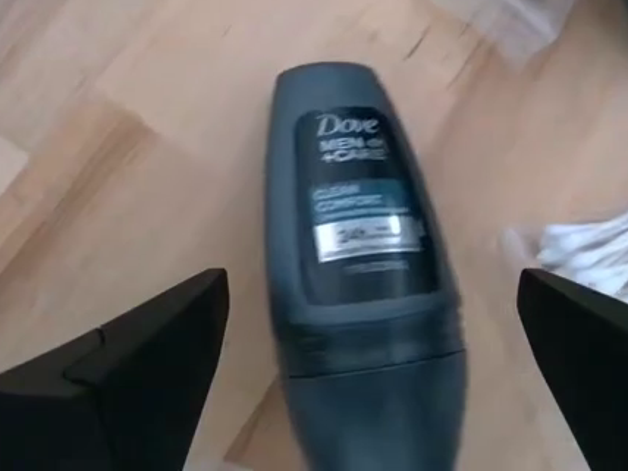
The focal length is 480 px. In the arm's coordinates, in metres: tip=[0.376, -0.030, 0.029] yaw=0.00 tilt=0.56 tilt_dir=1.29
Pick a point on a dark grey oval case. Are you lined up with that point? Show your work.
Dark grey oval case: pixel (366, 250)
Spot straight below the gripper: (377, 293)
Offset right in the image ≈ -0.004 m
Offset up in the image ≈ 0.010 m
Image right, in the arm's axes = (cos(yaw), sin(yaw)) = (cos(0.00), sin(0.00)) = (1.000, 0.000)
Image up, in the arm's axes = (-sin(yaw), cos(yaw)) = (0.000, 1.000)
Move = offset right · image right + offset up · image up = -0.004 · (1.000, 0.000) + 0.010 · (0.000, 1.000) = (-0.004, 0.010) m
New position = tip + move = (0.376, -0.030) + (-0.004, 0.010) = (0.372, -0.020) m
Length of the move = √((-0.004)² + 0.010²) = 0.011 m
Lined up (within 0.02 m)? 0.011 < 0.02, so yes
